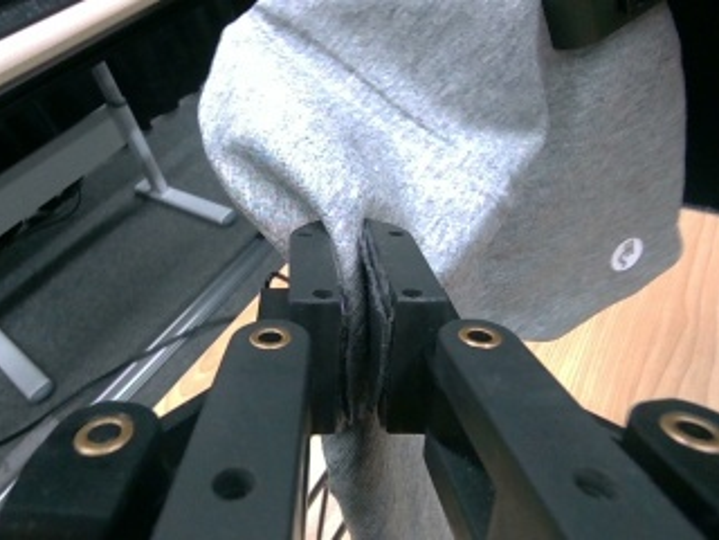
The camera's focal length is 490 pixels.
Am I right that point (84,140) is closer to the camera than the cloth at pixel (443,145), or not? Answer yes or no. no
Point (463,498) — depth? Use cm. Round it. around 7 centimeters
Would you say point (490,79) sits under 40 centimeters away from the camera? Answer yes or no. yes
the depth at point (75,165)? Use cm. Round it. around 151 centimeters
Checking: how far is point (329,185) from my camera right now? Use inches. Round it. around 4 inches
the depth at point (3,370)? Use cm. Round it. around 129 centimeters
